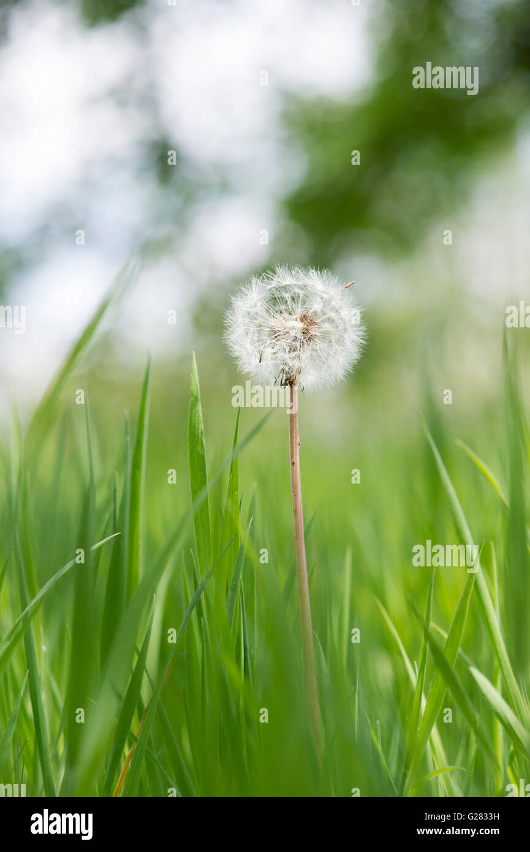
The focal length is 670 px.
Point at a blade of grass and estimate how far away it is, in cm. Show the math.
Pixel: (35, 690)
Endpoints: (17, 537), (50, 795)
Size in the image = √((50 − 17)² + (795 − 537)²) = 260 px
Real size ≈ 9.5 cm
Distance = focal length × real size / size in the image = 670 × 9.5 / 260 = 24.5 cm
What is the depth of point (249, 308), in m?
0.312
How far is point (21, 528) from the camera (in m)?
0.273
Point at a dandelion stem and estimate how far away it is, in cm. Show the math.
Pixel: (301, 567)
Endpoints: (291, 384), (320, 757)
Size in the image = √((320 − 291)² + (757 − 384)²) = 374 px
Real size ≈ 12.3 cm
Distance = focal length × real size / size in the image = 670 × 12.3 / 374 = 22.0 cm
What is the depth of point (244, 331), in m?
0.319
